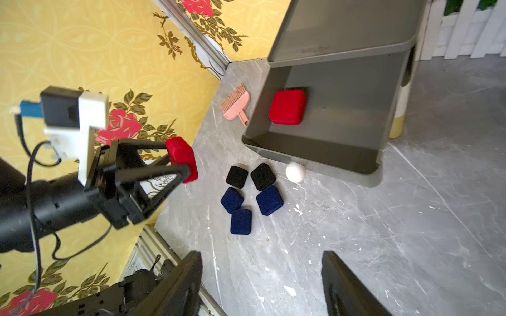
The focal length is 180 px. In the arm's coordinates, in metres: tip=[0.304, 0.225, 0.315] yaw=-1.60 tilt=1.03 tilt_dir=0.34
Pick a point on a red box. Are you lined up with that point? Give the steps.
Red box: pixel (288, 102)
Spot straight below the gripper: (345, 257)
Error right in the picture: about -0.023 m
Error up in the picture: about 0.222 m
Picture right, in the arm's axes = (cos(yaw), sin(yaw)) = (cos(-1.60), sin(-1.60)) = (-0.029, -1.000)
Picture up, in the arm's axes = (-sin(yaw), cos(yaw)) = (1.000, -0.029)
Move = error right * picture right + error up * picture up = -0.023 * (-0.029, -1.000) + 0.222 * (1.000, -0.029) = (0.223, 0.017) m
Goal = tip + move = (0.304, 0.225) + (0.223, 0.017) = (0.527, 0.242) m
Length of the move = sqrt(0.223^2 + 0.017^2) = 0.224 m
Lined up (within 0.02 m)? 0.224 >= 0.02, so no
